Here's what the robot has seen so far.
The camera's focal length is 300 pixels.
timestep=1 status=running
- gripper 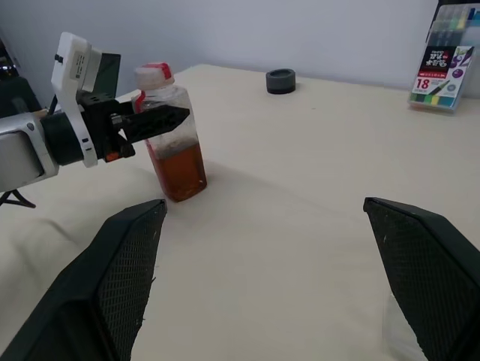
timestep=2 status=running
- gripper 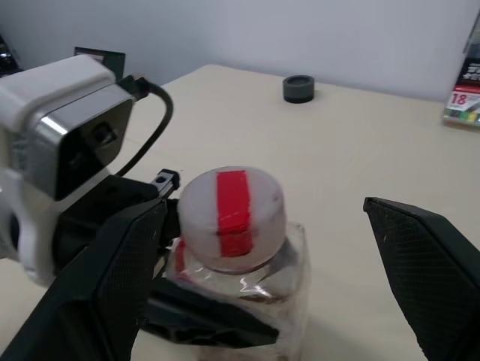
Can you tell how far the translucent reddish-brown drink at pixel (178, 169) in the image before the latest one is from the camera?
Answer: 0.351 m
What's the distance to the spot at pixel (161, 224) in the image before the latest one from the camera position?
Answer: 0.099 m
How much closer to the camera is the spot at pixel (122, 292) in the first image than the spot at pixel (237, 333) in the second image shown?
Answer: 0.041 m
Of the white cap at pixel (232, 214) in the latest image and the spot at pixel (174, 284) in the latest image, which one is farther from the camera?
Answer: the spot at pixel (174, 284) in the latest image
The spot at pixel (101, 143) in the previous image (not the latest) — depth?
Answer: 0.275 m
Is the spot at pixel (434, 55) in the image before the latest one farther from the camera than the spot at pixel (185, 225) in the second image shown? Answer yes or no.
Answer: yes
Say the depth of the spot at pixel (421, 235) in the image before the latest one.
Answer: 0.072 m
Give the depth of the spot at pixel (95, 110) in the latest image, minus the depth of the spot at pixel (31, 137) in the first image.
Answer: -0.137 m
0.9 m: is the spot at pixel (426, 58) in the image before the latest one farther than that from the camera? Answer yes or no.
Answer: no
